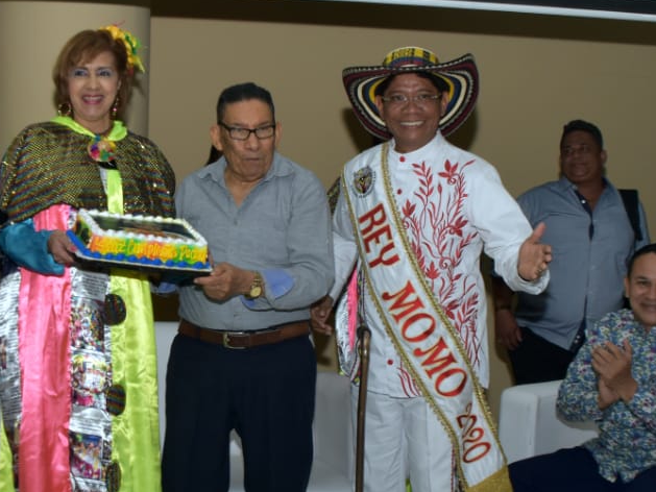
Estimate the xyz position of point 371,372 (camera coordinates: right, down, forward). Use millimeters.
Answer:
(117, 340, 3255)

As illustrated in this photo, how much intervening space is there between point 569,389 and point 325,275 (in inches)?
31.3

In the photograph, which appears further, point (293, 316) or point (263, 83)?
point (263, 83)

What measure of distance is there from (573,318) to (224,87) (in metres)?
1.86

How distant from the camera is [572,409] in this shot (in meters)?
3.37

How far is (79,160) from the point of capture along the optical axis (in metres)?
3.03

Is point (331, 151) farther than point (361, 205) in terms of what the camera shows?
Yes

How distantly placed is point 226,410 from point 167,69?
2.39m

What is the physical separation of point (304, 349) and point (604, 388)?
82cm

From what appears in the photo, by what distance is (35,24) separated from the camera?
457cm

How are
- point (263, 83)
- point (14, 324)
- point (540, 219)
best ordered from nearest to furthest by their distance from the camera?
point (14, 324) → point (540, 219) → point (263, 83)

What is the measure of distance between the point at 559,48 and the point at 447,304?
2748 millimetres

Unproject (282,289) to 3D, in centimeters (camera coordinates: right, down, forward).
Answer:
(-11, 11, 304)

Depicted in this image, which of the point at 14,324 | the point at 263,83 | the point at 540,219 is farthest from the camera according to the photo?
the point at 263,83

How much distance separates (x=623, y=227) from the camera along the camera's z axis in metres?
4.41

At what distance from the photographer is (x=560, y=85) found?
565 centimetres

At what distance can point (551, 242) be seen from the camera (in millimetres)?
4425

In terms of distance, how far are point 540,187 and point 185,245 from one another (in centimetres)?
210

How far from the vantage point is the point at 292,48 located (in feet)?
17.3

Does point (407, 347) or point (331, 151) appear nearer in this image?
point (407, 347)

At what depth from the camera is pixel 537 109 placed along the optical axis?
5.61 m

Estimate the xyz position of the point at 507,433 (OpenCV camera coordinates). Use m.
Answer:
(0.55, 0.58, 3.73)

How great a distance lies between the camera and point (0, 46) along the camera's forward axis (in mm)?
4655
